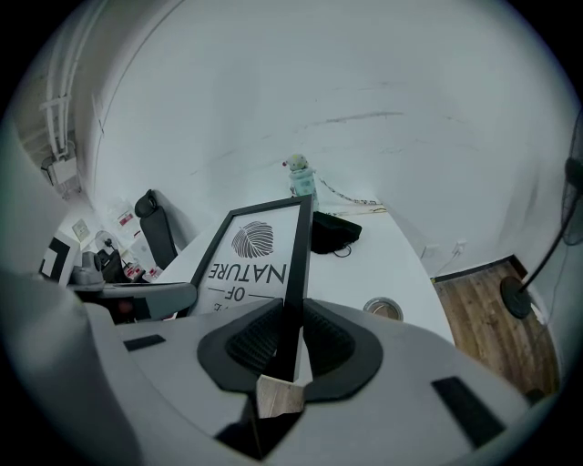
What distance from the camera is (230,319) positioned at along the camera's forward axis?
70mm

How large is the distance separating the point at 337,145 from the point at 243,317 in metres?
0.573

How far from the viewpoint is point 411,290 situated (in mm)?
198

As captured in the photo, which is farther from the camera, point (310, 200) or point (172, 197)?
point (172, 197)

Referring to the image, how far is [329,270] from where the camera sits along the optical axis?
29.5 cm

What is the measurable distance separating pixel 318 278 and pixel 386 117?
1.928 ft

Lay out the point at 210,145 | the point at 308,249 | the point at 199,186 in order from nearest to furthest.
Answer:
the point at 308,249, the point at 210,145, the point at 199,186

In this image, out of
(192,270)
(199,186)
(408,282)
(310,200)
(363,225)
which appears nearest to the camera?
(310,200)

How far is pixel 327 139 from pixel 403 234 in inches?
16.28

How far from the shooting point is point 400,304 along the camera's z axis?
189 millimetres

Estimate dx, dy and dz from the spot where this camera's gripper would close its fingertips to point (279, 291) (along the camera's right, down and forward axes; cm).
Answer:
(-0.5, 0.4, 1.8)

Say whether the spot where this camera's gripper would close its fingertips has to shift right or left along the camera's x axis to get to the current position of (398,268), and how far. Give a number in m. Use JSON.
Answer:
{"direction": "right", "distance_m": 0.233}

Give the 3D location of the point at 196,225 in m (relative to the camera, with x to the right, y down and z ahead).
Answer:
(-0.697, -0.048, 0.883)

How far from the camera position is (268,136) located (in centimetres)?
48.2

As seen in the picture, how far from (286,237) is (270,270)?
40 millimetres

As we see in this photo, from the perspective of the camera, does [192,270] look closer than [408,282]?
No

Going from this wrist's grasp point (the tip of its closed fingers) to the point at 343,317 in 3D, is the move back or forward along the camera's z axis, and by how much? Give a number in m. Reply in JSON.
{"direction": "back", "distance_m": 0.032}

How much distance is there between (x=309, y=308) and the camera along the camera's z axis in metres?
0.096

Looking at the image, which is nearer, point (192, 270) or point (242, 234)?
point (242, 234)

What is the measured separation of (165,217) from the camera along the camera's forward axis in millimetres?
780

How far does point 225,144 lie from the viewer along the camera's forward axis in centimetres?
52.5

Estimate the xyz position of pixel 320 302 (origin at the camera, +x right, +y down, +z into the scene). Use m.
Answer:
(0.022, 0.055, 0.099)

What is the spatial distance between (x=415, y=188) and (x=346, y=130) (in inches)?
15.07

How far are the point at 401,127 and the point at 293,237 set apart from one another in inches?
23.34

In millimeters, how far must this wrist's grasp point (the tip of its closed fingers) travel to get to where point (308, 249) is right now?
51

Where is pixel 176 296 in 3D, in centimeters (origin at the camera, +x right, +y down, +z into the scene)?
(-11.4, 6.3, 10.4)

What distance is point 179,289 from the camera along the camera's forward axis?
113 mm
